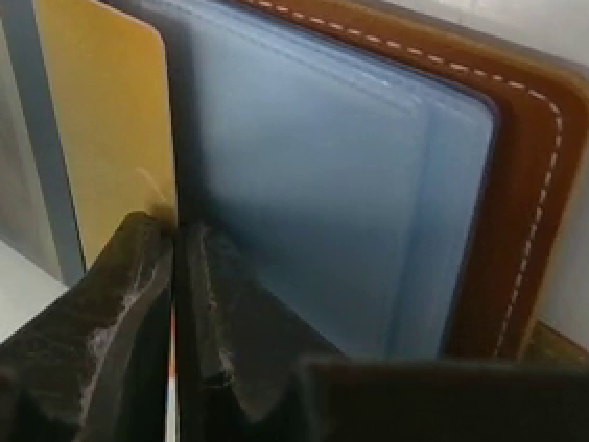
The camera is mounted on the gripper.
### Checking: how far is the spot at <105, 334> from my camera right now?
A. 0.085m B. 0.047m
A. 0.085m

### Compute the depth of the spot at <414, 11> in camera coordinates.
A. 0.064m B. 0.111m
B. 0.111m

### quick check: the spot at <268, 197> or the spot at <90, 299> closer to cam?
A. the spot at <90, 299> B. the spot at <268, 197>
A. the spot at <90, 299>

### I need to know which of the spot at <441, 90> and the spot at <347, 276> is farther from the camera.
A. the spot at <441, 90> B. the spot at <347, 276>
B. the spot at <347, 276>

